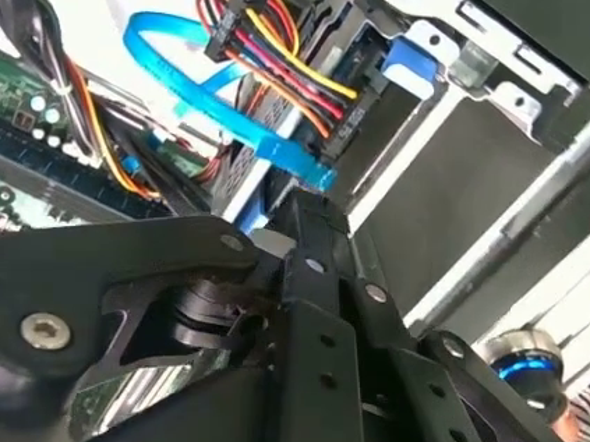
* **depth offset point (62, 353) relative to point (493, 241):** -13.1 cm
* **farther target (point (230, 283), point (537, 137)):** Point (537, 137)
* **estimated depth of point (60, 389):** 6.6 cm
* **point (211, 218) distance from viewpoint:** 11.5 cm
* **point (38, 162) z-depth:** 31.2 cm
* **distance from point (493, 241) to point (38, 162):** 24.8 cm
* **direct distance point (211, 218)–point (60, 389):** 5.5 cm
